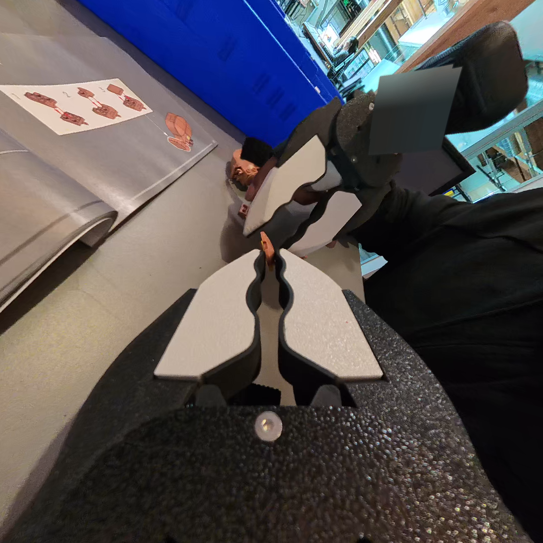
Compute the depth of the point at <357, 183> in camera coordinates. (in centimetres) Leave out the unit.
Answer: 19.4
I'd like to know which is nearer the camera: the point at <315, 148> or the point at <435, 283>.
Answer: point at <315, 148>
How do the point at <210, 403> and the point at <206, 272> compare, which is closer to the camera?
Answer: point at <210, 403>
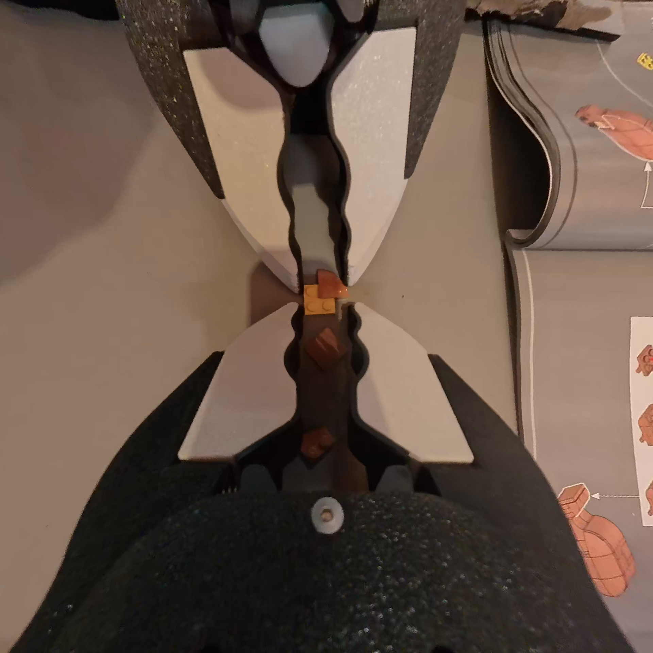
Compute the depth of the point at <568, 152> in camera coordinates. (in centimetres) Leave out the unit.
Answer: 11.8
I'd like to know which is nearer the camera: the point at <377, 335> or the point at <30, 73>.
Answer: point at <377, 335>
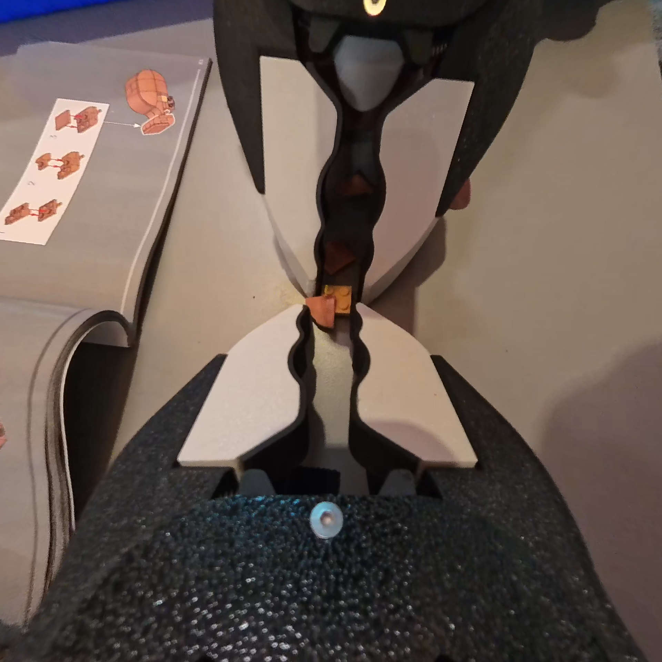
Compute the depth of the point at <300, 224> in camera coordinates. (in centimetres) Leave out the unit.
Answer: 11.7
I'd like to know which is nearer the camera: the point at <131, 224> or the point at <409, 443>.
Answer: point at <409, 443>
